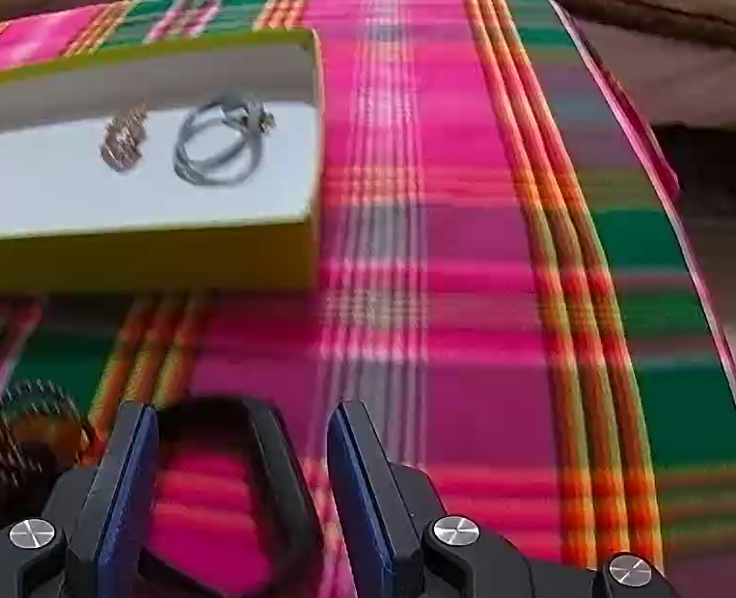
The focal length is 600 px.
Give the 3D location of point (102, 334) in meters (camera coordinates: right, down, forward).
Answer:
(-0.092, 0.013, 0.192)

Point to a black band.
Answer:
(233, 507)

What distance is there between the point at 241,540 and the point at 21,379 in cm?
9.8

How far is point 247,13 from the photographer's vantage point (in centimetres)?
37.9

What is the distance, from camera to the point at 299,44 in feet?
0.928

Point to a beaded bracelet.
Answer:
[127, 139]

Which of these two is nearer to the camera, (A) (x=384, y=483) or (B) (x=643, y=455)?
(A) (x=384, y=483)

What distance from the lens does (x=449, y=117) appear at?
0.281 m

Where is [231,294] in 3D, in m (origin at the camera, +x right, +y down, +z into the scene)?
(-0.048, -0.001, 0.204)

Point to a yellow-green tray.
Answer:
[50, 259]

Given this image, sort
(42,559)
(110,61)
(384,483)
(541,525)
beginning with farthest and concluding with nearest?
(110,61)
(541,525)
(384,483)
(42,559)

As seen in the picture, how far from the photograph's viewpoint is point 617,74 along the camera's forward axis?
0.699 meters

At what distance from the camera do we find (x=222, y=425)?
6.64 inches

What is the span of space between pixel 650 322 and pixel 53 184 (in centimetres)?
26.2

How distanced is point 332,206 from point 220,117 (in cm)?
9.0

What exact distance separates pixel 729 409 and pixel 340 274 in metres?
0.147

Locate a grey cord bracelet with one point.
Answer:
(219, 139)

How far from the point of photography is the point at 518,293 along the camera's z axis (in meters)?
0.204

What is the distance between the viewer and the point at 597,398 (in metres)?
0.176

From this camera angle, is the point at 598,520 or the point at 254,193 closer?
the point at 598,520

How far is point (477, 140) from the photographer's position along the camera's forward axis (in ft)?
0.872
